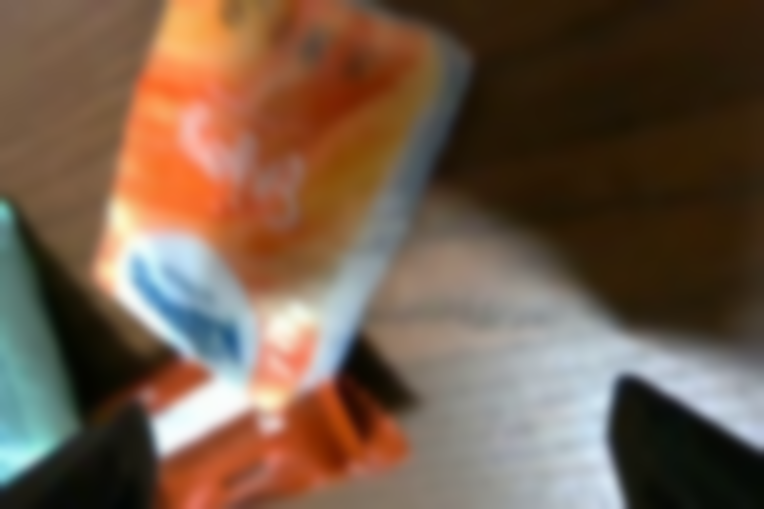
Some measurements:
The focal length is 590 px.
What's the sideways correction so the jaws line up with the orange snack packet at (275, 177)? For the orange snack packet at (275, 177): 1.5 cm left.
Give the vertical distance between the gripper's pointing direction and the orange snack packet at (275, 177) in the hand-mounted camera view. Jog 3.8 cm up.
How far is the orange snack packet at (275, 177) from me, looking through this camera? It's roughly 9.8 cm from the lens.
